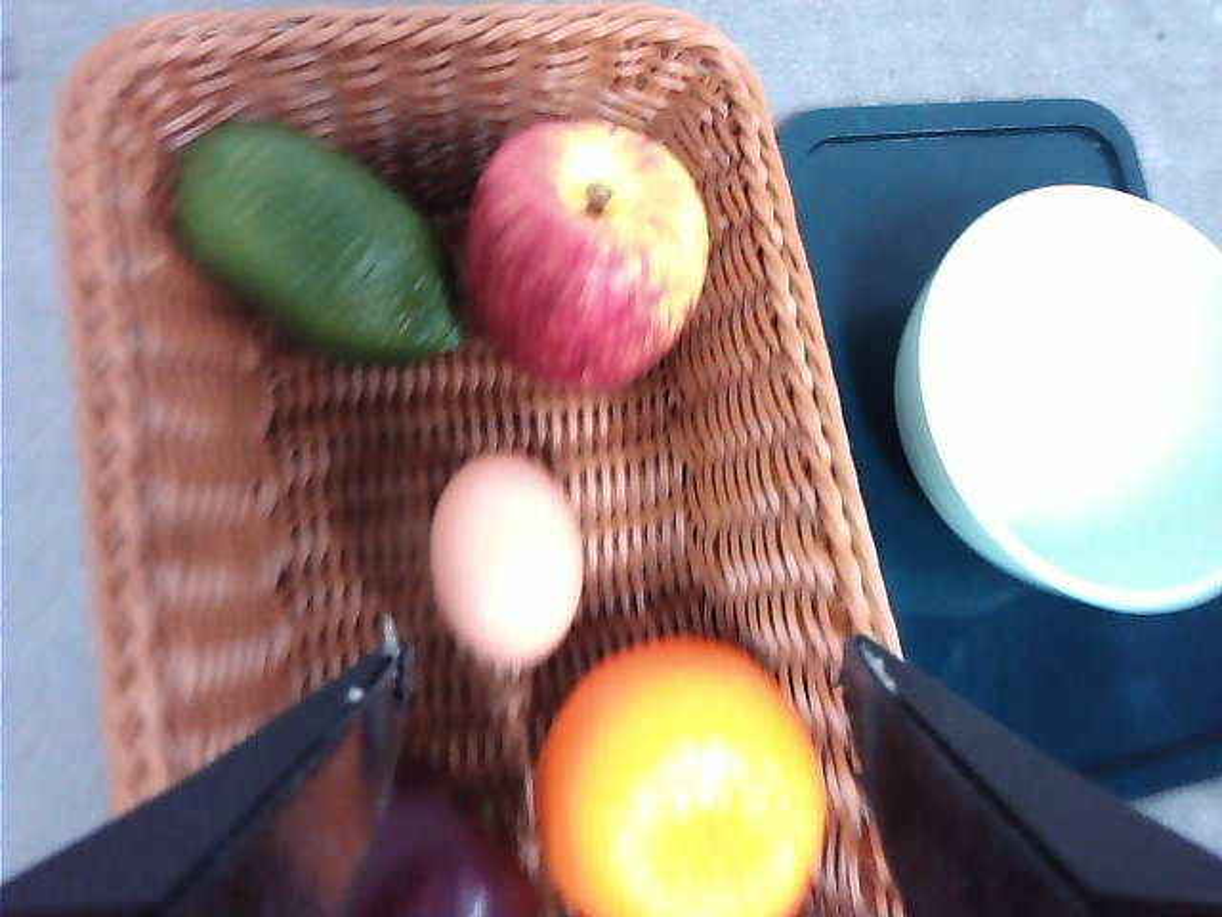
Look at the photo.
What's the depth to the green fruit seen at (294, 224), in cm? 22.8
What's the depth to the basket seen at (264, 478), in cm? 26.0
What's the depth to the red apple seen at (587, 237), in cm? 22.6
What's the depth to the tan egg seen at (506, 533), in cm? 23.9
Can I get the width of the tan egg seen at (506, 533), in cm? 4.3
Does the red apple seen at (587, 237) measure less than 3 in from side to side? yes
